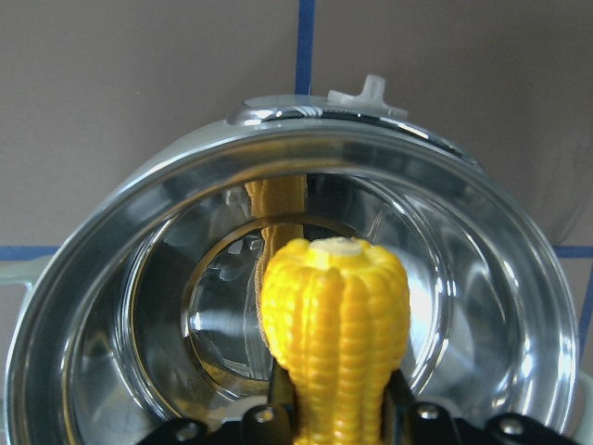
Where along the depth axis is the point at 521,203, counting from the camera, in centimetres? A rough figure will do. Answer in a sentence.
The range from the camera to the point at 521,203 is 32 cm.
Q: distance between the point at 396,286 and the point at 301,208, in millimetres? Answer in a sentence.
The point at 396,286 and the point at 301,208 sit about 124 mm from each other.
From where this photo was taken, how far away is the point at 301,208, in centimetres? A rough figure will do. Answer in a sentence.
Measured from the camera, the point at 301,208 is 25 cm away.
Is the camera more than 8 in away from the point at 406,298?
Nope
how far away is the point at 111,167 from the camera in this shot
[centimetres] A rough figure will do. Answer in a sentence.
Looking through the camera, the point at 111,167 is about 27 cm away.
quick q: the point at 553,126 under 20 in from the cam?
Yep
